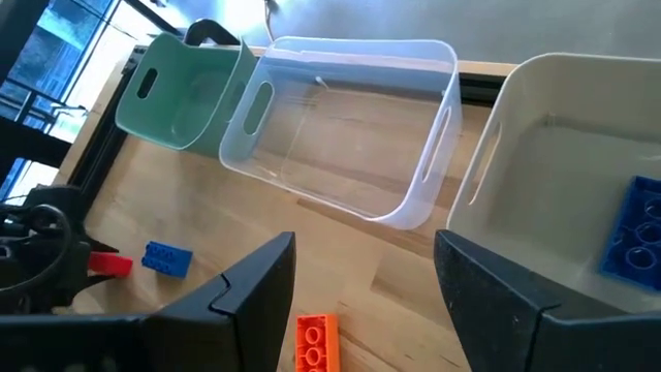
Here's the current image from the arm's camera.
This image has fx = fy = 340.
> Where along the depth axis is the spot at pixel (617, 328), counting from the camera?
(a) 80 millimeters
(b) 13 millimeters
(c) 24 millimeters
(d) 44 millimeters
d
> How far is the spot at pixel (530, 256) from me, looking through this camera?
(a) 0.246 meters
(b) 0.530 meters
a
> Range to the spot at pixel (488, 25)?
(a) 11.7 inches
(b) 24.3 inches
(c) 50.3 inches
c
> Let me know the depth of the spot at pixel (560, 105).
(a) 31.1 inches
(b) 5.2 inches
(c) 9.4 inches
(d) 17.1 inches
c
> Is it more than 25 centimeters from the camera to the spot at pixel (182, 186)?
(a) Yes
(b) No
a
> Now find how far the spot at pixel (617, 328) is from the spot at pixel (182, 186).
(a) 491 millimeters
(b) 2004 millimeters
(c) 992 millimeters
a
